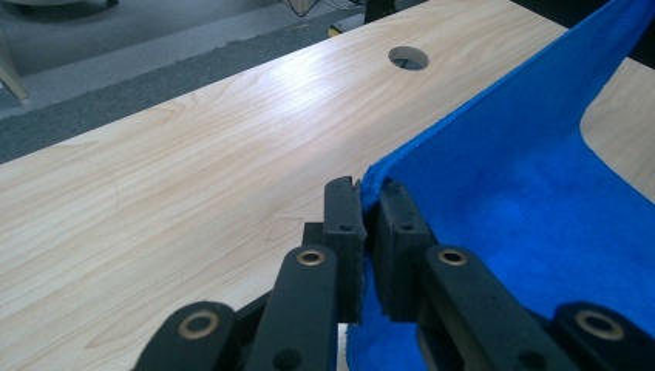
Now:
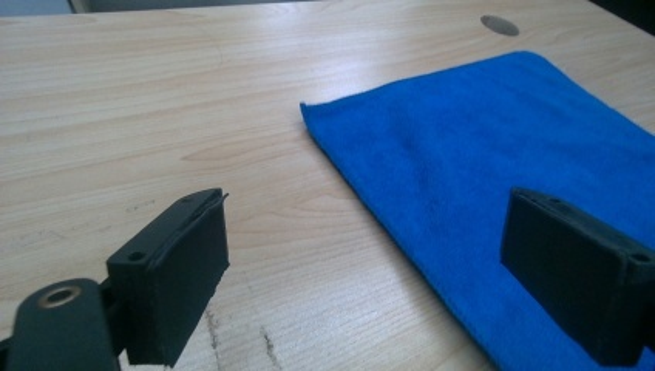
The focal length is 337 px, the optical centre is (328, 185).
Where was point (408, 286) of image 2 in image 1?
out of view
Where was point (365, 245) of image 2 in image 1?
out of view
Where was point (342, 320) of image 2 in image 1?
out of view
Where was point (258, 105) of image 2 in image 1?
[161, 250]
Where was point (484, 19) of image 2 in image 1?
[392, 54]
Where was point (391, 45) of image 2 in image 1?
[296, 122]
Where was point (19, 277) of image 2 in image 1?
out of view
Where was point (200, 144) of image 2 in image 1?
[104, 322]
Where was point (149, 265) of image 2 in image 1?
on the gripper
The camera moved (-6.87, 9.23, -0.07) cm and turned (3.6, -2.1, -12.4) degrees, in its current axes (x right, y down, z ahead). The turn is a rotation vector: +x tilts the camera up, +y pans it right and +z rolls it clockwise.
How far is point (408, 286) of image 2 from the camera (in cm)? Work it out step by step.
Match in image 1: out of view, so can't triangulate
Depth by eye ~ 17.3 cm
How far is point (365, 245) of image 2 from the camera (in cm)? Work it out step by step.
Match in image 1: out of view, so can't triangulate
Depth by eye ~ 18.4 cm
